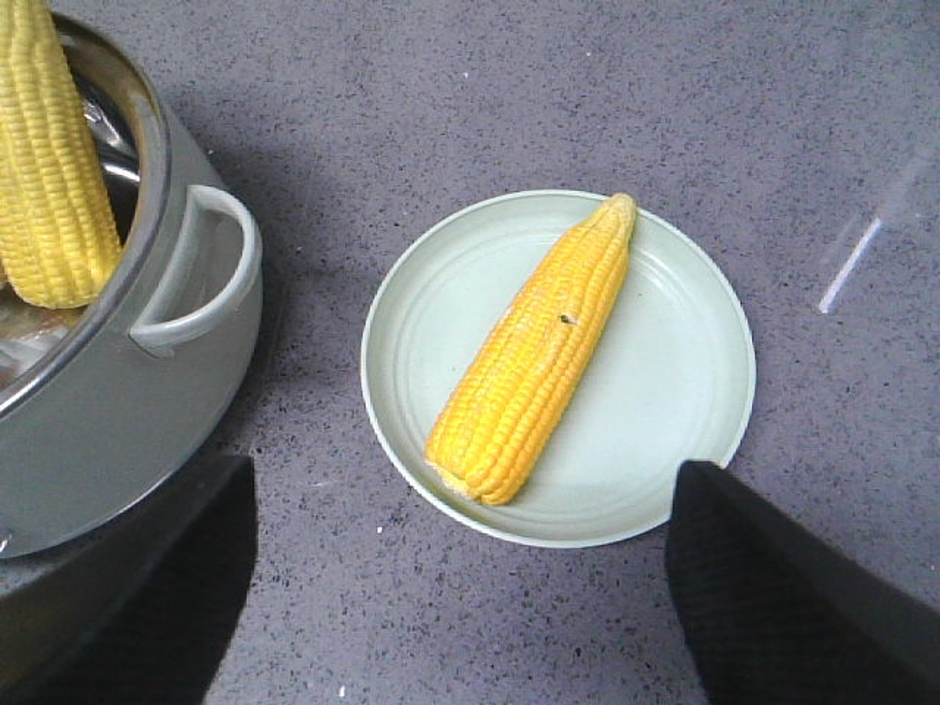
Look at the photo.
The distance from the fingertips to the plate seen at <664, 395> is 10.5 inches.
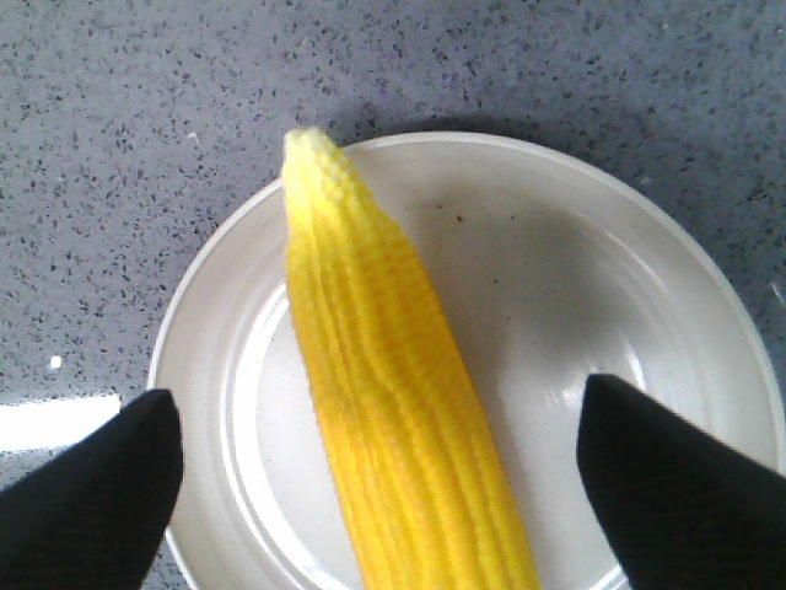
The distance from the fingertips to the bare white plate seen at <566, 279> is 3.7 inches.
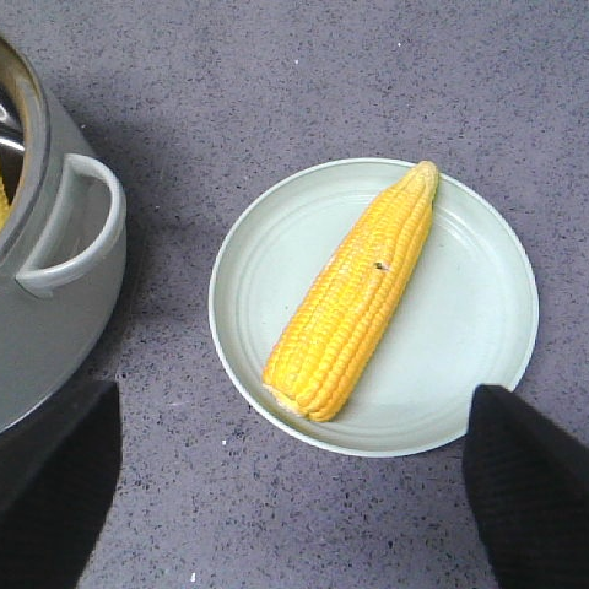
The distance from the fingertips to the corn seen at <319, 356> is 8.2 inches.
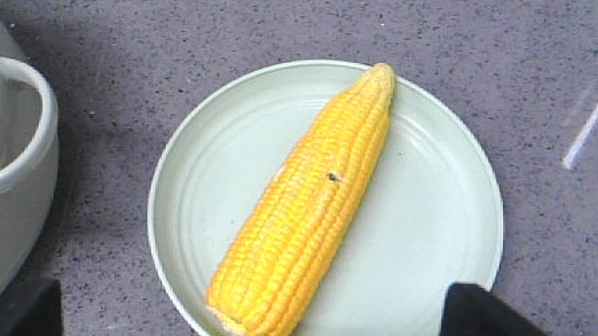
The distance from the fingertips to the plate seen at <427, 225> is 10.8 inches.
